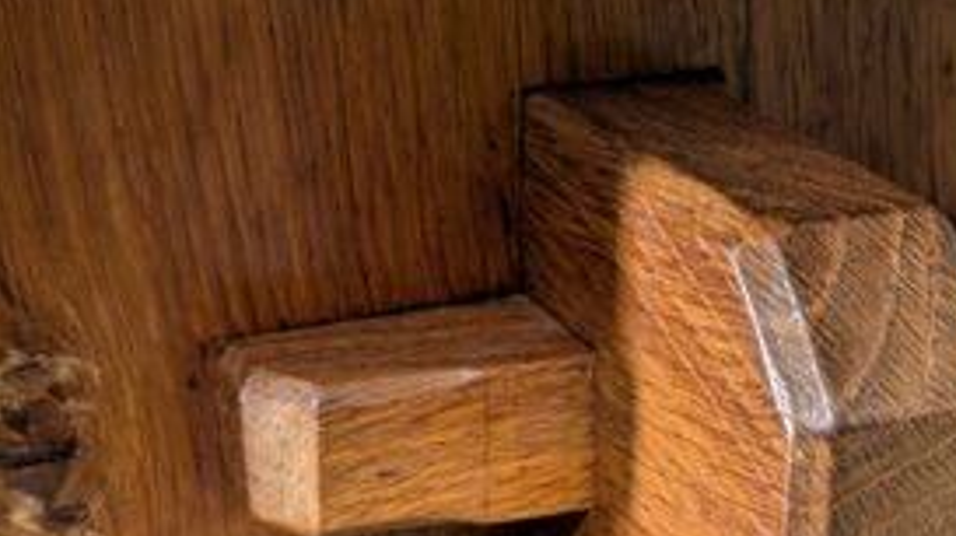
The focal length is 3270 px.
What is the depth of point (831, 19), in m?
0.560
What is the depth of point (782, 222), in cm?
48.0
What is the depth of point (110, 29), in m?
0.497
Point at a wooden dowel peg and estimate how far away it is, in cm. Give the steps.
Location: (418, 422)
Endpoints: (239, 432), (593, 408)
Apparent size = √((593 - 239)² + (432 - 408)²) = 355 px
True size ≈ 5.5 cm
Distance from the camera = focal length × true size / apparent size = 3270 × 5.5 / 355 = 50.7 cm
